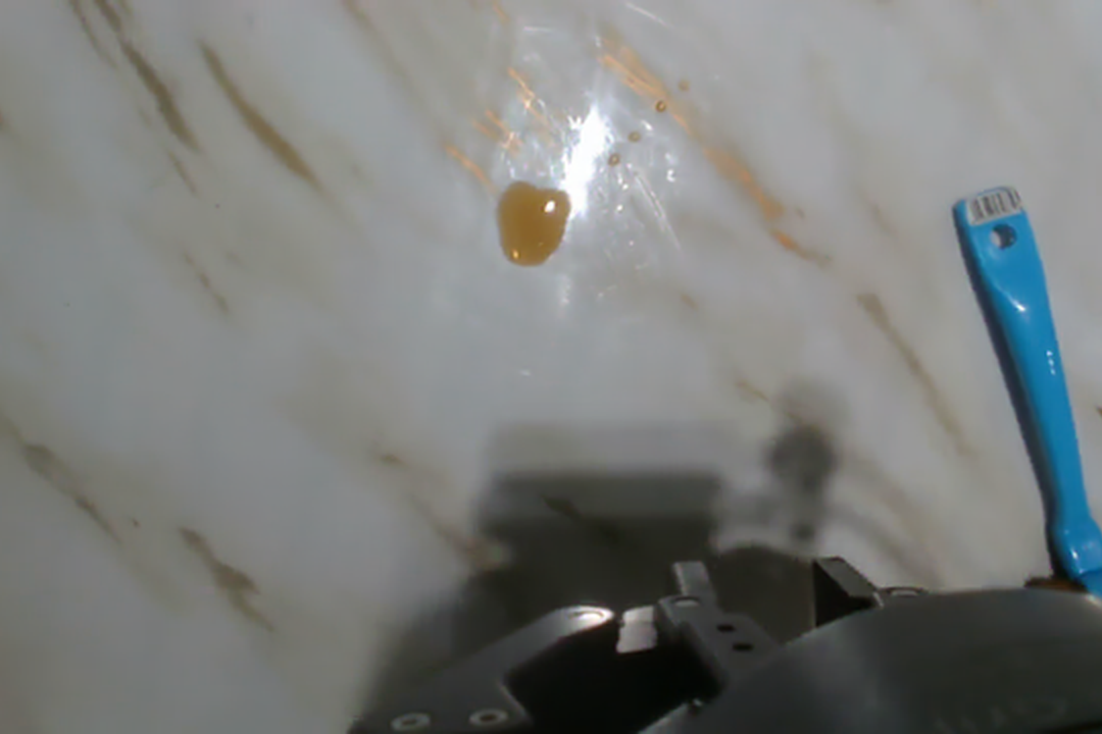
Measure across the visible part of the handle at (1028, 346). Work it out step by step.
Actual span ~ 16.1 cm
Opposite edges: (983, 192), (1095, 570)
Span in the image = sqrt((1095 - 983)**2 + (570 - 192)**2) = 394 px
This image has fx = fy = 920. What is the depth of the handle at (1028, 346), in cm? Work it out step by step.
Depth = focal length * actual span / span in the image = 920 * 16.1 / 394 = 37.6 cm
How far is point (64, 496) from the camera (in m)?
0.375
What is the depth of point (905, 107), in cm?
38.2
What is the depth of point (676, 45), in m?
0.376
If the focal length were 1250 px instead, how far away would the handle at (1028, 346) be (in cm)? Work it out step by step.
Depth = focal length * actual span / span in the image = 1250 * 16.1 / 394 = 51.1 cm
